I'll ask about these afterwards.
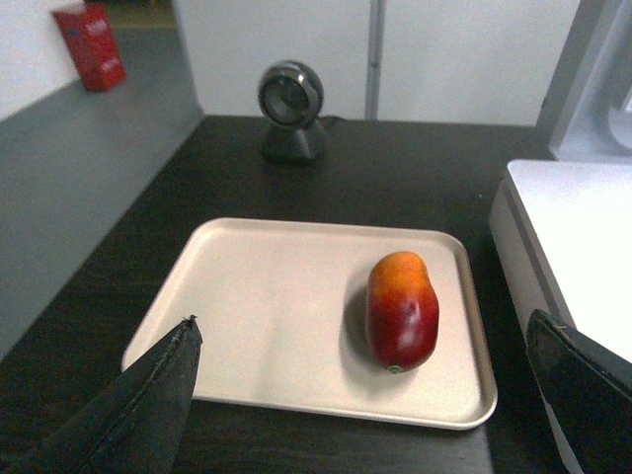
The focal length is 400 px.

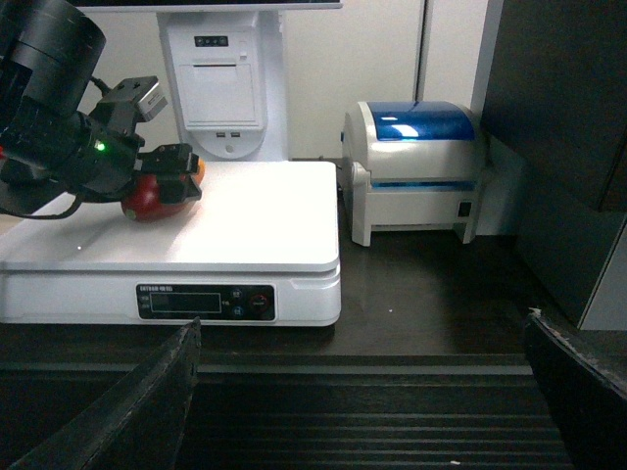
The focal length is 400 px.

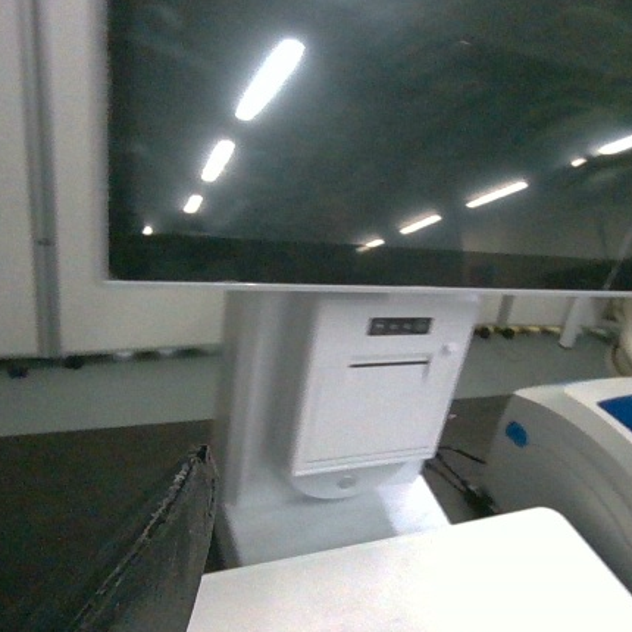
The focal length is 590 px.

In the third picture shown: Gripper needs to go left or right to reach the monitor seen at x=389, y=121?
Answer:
Left.
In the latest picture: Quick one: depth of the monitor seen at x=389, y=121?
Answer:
33.2 centimeters.
